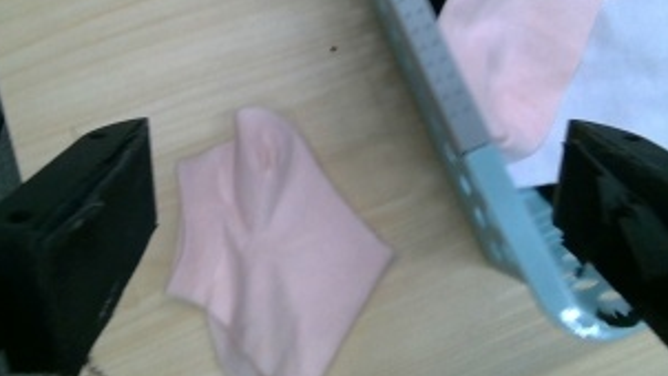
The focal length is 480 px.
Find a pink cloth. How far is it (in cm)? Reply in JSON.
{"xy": [284, 259], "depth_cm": 22.5}
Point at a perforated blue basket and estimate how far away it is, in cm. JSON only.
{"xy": [507, 211], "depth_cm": 14.7}
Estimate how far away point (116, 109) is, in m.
0.239
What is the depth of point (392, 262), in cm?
22.5
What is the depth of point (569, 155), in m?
0.089
